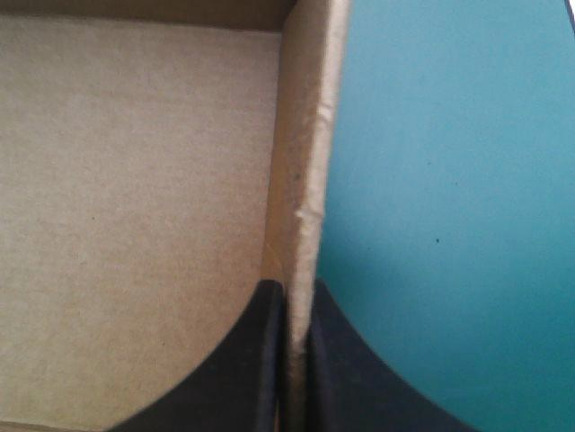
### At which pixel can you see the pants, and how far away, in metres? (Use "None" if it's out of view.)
None

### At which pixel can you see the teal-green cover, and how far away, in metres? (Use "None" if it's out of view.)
(x=450, y=197), 0.20 m

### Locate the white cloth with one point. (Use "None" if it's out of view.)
None

